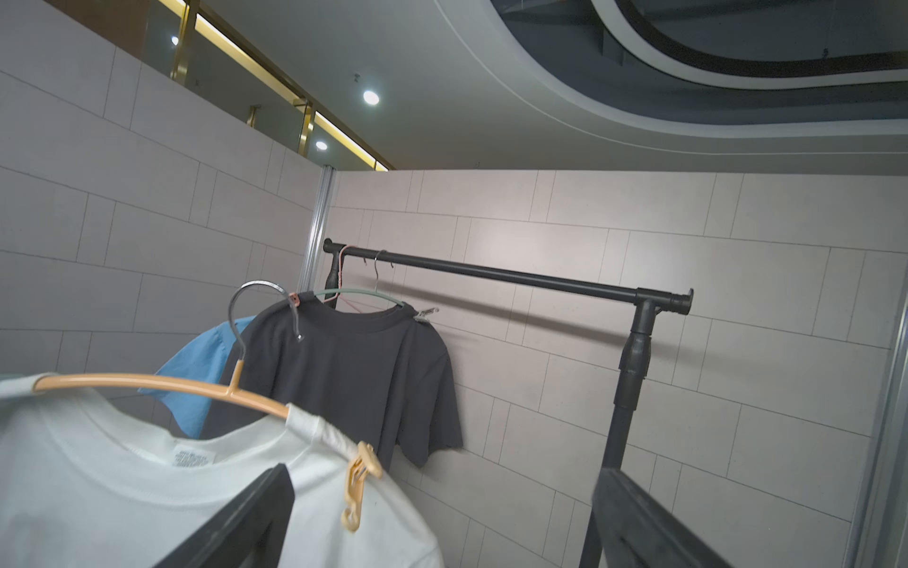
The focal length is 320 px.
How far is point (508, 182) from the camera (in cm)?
73.1
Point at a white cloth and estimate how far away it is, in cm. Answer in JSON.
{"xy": [99, 501], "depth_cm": 23.0}
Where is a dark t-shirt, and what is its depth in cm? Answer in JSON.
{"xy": [364, 373], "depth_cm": 59.7}
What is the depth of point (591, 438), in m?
0.618
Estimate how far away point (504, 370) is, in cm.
69.7
